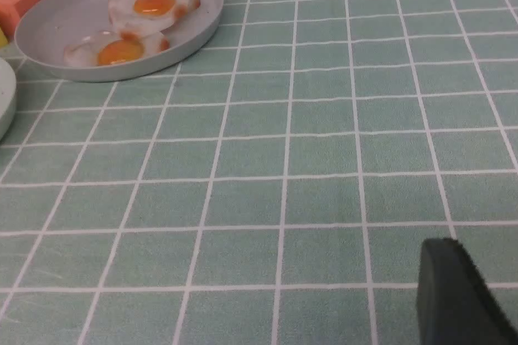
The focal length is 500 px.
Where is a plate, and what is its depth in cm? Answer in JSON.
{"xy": [67, 16], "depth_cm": 49.4}
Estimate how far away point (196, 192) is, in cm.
31.9
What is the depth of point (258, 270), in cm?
27.2
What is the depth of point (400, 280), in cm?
26.1
